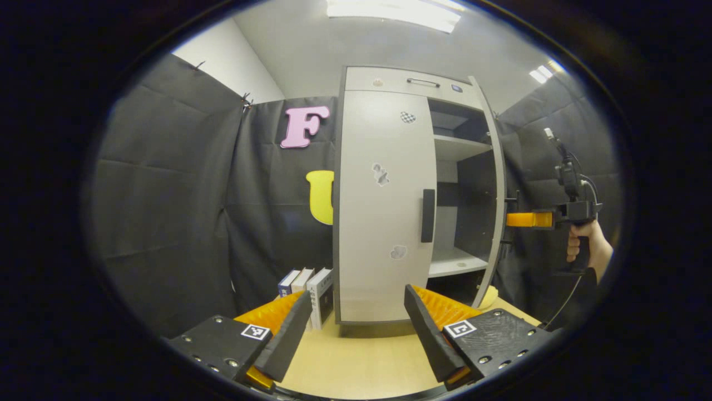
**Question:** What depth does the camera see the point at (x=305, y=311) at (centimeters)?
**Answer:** about 11.9 cm

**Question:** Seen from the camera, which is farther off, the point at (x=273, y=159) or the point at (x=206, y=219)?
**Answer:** the point at (x=273, y=159)

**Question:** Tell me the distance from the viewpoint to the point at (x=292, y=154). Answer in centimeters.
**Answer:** about 95.5 cm

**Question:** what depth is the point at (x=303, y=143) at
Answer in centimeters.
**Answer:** about 97.1 cm

